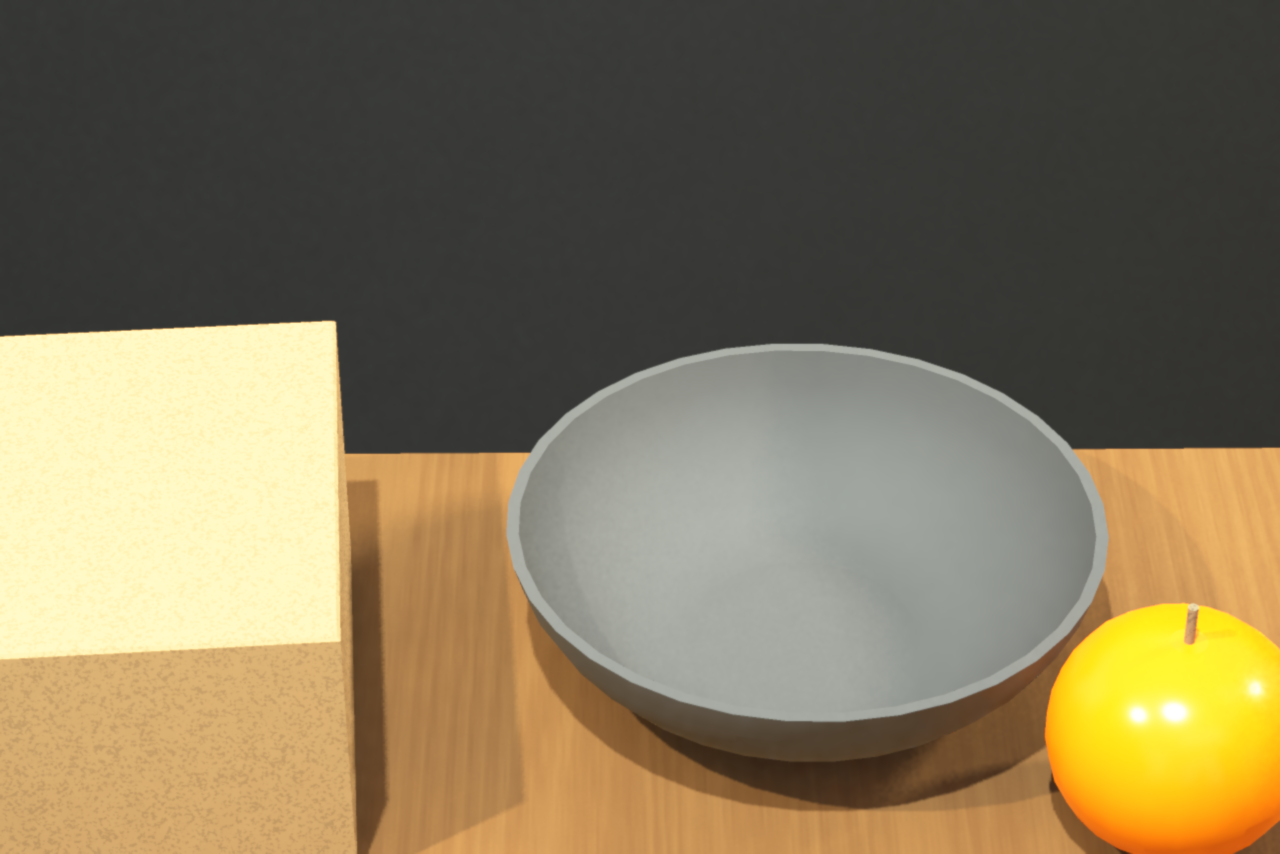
Could you work out the distance between pixel (178, 317) and the bowl located at (806, 548) in mm?
Approximately 402 mm.
What's the depth to pixel (575, 155) in mm?
Approximately 1178 mm.
camera to the bowl located at (806, 548) distance pls
[mm]
Approximately 881 mm.
What's nearer the camera in this picture, pixel (178, 317) or pixel (574, 567)?
Pixel (574, 567).
how far away is pixel (209, 560) from the camera in this shot
[mm]
Approximately 768 mm.
At what distance from the camera does pixel (525, 497) appear in mm?
Approximately 840 mm.
How far into the scene is pixel (940, 665), counting from the camera in mm?
Approximately 845 mm.
